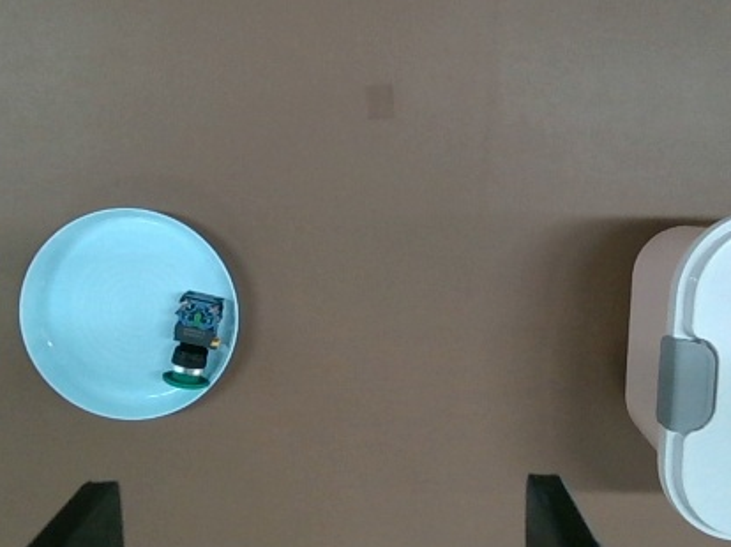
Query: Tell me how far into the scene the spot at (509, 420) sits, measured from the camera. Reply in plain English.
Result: Approximately 630 mm.
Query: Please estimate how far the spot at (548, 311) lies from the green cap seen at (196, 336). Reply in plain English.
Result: roughly 307 mm
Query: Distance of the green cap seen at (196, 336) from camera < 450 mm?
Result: no
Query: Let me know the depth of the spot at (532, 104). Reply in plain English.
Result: Around 583 mm.
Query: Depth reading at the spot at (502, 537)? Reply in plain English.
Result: The spot at (502, 537) sits about 648 mm away.
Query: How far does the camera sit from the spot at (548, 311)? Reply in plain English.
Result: The camera is 614 mm from the spot at (548, 311).
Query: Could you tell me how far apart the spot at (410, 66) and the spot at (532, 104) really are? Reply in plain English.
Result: It's about 111 mm.
